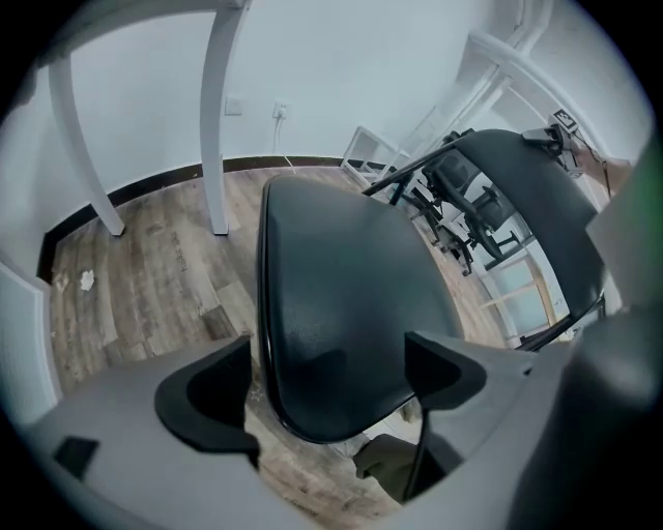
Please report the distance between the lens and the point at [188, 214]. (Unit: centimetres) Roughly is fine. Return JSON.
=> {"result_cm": 53}
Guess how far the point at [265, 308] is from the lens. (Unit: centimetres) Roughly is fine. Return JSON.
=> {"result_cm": 13}
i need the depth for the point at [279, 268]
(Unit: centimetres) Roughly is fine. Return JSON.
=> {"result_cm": 15}
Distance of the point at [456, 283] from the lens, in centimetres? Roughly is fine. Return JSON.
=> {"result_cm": 125}
